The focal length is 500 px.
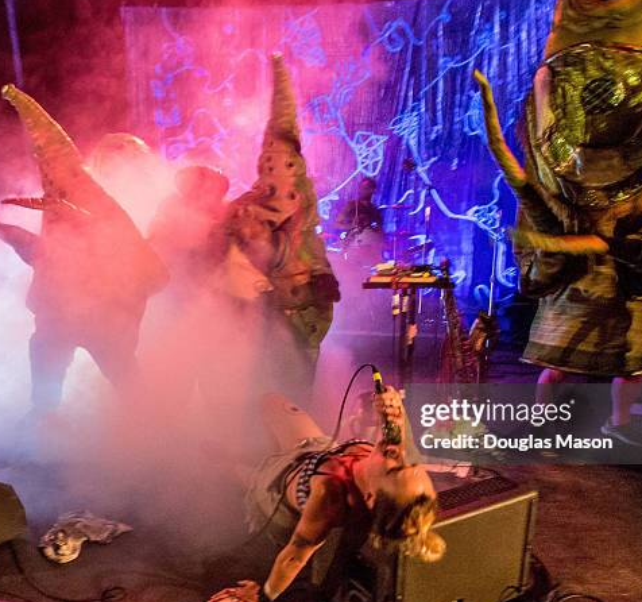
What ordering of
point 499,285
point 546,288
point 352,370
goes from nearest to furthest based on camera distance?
point 546,288, point 352,370, point 499,285

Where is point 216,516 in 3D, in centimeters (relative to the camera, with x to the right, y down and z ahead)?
(-66, 136, 319)

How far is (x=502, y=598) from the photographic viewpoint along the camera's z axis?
92.2 inches

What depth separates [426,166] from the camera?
862 cm

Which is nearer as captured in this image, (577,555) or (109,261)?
(577,555)

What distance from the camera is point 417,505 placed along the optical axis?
5.64 feet

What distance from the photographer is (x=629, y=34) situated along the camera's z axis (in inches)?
108

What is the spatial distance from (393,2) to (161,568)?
8.68 meters

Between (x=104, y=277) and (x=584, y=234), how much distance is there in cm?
342

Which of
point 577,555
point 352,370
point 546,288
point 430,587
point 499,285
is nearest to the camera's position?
point 430,587

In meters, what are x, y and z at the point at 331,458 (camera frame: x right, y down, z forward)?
(0.05, 0.69, 2.20)

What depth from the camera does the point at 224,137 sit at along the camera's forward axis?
921 centimetres

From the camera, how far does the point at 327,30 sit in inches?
333

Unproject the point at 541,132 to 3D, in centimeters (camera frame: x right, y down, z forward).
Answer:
(137, -104, 305)

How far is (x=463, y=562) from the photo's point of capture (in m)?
2.13

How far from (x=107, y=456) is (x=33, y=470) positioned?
0.52 m

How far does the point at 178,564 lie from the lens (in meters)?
2.70

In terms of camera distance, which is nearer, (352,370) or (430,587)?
(430,587)

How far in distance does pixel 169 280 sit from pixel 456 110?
640cm

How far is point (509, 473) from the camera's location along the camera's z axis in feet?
12.6

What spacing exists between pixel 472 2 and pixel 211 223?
6.65 m

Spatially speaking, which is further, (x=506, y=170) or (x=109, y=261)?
(x=109, y=261)

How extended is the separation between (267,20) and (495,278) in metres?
5.89
